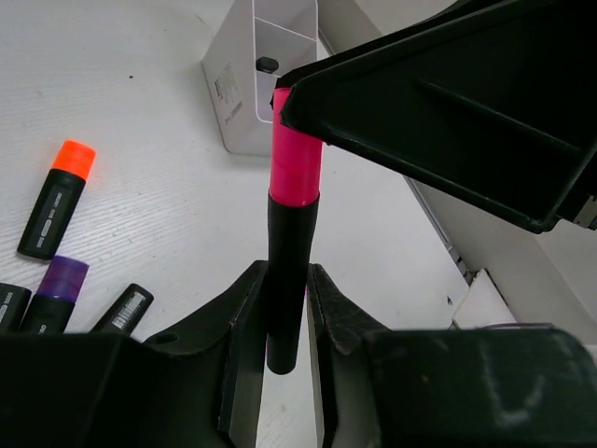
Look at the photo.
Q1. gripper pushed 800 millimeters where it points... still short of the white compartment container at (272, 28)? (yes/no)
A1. no

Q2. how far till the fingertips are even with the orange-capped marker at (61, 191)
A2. 127 millimeters

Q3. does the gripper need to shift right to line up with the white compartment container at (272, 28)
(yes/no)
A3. no

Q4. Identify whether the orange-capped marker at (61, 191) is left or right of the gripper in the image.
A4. left

